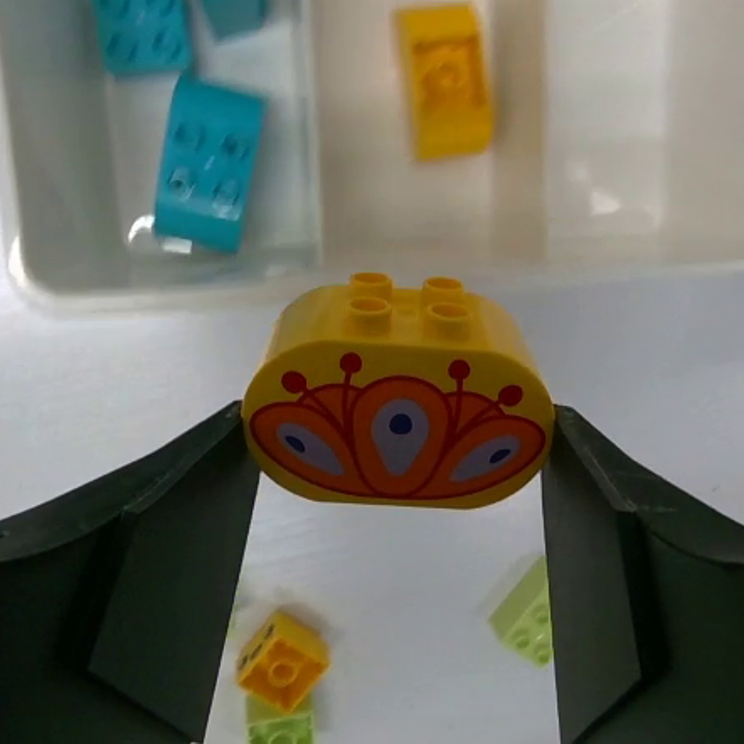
Does the green brick @ 520,621 lie within pixel columns width / 2 to width?
[1] no
[2] yes
[2] yes

If each object's y is its pixel distance from the top edge of the image, which is nearer zero, the green brick @ 520,621 or the orange-yellow lego @ 450,95?
[1] the green brick
[2] the orange-yellow lego
[2] the orange-yellow lego

